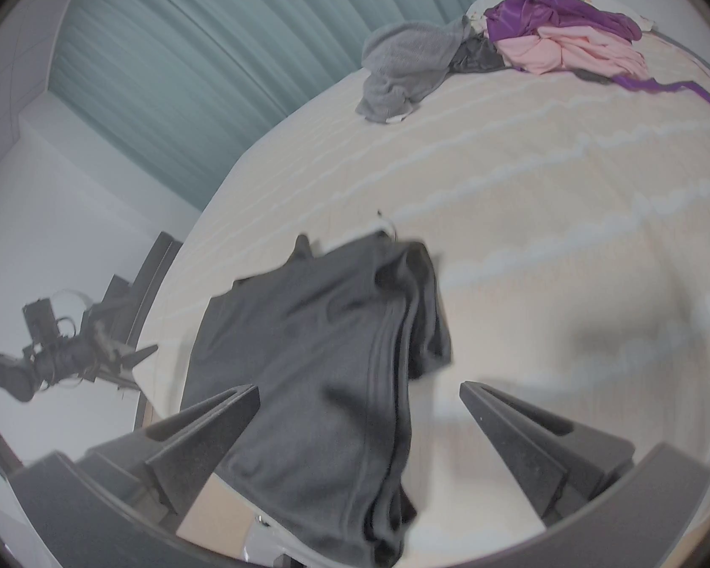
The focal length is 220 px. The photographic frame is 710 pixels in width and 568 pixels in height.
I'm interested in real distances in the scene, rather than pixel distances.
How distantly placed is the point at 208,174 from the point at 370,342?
94.29 inches

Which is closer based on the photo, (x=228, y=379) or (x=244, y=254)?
(x=228, y=379)

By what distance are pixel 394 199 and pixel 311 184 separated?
17.5 centimetres

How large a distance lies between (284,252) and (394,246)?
0.17 m

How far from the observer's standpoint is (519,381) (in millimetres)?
88

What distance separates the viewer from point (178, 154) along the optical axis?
149.1 cm

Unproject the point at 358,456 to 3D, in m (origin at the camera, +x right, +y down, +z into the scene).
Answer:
(0.002, 0.097, 0.104)

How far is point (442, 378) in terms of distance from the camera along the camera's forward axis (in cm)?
11.1

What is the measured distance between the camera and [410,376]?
118 millimetres

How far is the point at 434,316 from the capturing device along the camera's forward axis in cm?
12.2

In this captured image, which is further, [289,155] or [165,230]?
[165,230]

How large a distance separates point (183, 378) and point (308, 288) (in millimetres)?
304

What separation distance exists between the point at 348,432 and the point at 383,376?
0.134 feet

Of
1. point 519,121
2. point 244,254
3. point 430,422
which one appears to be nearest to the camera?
point 430,422

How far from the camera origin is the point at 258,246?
320 millimetres

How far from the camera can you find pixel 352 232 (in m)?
0.21

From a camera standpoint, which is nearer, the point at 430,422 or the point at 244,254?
the point at 430,422

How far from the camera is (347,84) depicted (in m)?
0.69

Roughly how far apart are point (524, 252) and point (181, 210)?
2.87m

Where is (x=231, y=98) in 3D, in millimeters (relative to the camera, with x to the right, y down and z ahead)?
(-883, -1318, 1132)

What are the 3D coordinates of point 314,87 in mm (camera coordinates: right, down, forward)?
(-262, -1271, 1109)

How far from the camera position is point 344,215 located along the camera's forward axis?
0.23m

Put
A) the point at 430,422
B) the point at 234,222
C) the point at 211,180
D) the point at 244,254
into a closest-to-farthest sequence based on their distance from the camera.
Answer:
1. the point at 430,422
2. the point at 244,254
3. the point at 234,222
4. the point at 211,180
